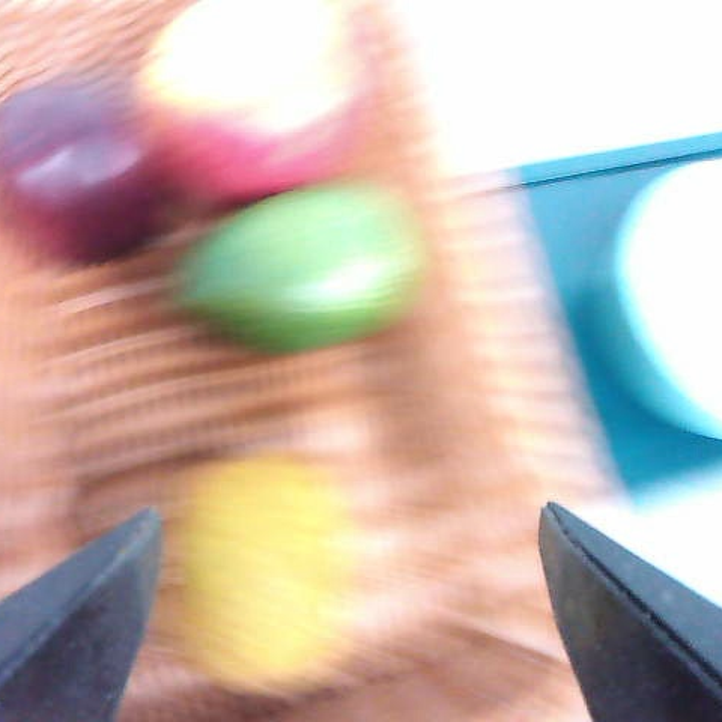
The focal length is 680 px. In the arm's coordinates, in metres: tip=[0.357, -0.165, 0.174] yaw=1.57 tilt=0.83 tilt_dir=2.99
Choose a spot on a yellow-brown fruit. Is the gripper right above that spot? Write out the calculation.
Yellow-brown fruit: at (263, 564)
Where the gripper would land: (307, 598)
Error right in the image ≈ -0.014 m
Error up in the image ≈ 0.009 m
Image right, in the arm's axes = (cos(yaw), sin(yaw)) = (cos(1.57), sin(1.57)) = (0.001, 1.000)
Image up, in the arm's axes = (-sin(yaw), cos(yaw)) = (-1.000, 0.001)
Move = error right × image right + error up × image up = -0.014 × (0.001, 1.000) + 0.009 × (-1.000, 0.001) = (-0.009, -0.014) m
Goal = tip + move = (0.357, -0.165) + (-0.009, -0.014) = (0.348, -0.179) m
Distance to move = √((-0.009)² + (-0.014)²) = 0.017 m
Lined up (within 0.02 m)? 0.017 < 0.02, so yes
